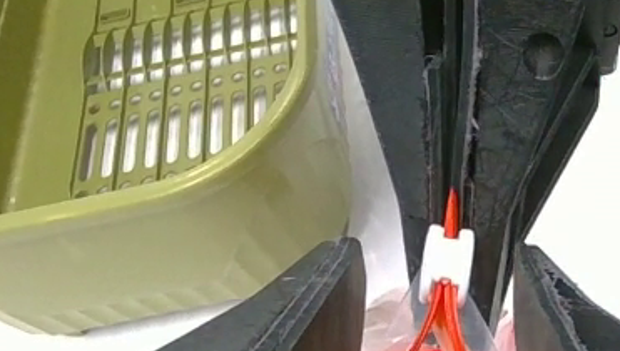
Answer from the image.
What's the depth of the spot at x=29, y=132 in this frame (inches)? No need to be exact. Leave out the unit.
23

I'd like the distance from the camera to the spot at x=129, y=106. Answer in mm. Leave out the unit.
569

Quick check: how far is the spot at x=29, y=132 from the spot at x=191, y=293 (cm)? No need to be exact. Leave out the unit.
22

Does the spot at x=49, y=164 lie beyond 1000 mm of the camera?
no

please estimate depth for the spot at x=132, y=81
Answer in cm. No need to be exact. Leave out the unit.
58

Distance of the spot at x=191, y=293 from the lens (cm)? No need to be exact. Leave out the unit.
43

